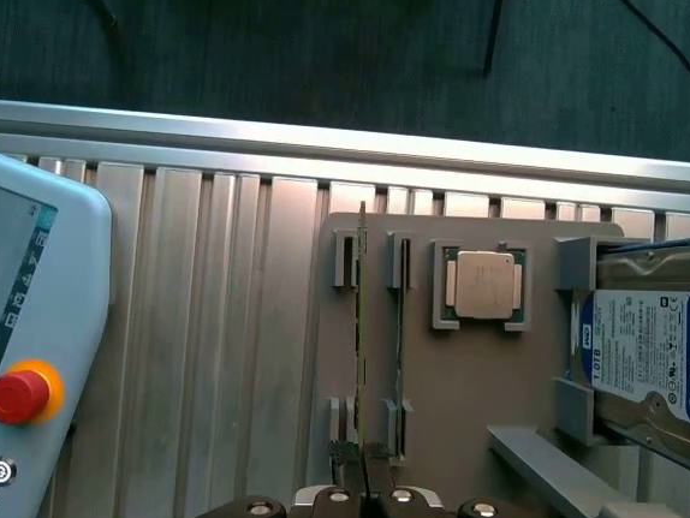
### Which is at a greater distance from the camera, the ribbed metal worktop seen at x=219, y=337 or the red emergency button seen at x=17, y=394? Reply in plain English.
The ribbed metal worktop.

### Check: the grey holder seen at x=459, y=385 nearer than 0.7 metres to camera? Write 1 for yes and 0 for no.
1

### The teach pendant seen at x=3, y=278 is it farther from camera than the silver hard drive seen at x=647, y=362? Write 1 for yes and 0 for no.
1

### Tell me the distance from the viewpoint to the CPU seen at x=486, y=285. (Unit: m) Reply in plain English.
It's about 0.307 metres away.

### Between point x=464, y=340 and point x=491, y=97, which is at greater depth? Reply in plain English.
Point x=491, y=97.

